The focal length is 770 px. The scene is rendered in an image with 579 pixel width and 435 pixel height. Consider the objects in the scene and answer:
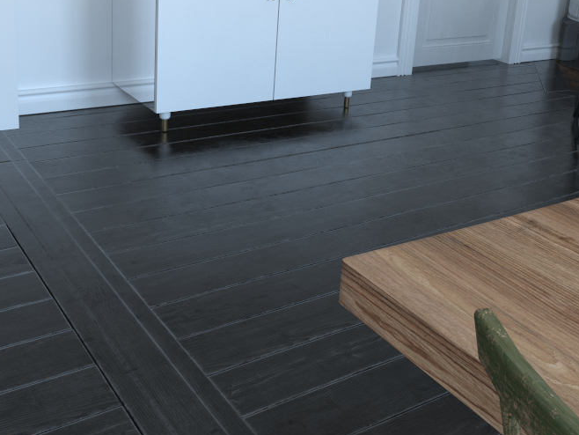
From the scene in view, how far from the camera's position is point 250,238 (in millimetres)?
2660

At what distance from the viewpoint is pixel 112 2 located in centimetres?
368

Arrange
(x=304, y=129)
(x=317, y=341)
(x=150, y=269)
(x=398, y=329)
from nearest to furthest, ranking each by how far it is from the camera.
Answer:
(x=398, y=329), (x=317, y=341), (x=150, y=269), (x=304, y=129)

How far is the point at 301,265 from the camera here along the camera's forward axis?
2505 millimetres

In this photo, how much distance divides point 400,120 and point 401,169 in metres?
0.71

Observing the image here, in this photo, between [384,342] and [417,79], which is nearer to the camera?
[384,342]

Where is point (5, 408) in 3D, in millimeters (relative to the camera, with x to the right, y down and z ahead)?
(-623, 411, 1849)

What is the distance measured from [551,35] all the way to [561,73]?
490 mm

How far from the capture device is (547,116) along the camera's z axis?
4.20 m

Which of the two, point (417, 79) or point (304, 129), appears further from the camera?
point (417, 79)

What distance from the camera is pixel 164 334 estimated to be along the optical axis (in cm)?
213

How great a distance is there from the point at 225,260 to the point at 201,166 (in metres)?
0.80

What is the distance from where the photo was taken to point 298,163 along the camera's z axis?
3322 mm

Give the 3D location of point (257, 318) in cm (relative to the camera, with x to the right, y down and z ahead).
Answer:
(-9, 27, 222)

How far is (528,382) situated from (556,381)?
0.62 ft

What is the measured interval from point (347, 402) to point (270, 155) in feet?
5.41

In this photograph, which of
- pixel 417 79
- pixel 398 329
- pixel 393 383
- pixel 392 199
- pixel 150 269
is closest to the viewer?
pixel 398 329

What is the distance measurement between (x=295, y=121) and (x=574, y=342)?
3.05 m

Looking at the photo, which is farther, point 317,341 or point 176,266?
point 176,266

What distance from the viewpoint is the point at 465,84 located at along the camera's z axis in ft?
15.5

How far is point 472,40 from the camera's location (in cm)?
519

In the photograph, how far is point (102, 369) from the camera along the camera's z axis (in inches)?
78.2

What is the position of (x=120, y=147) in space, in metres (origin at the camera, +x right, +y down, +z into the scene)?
(-0.72, -0.30, 3.37)
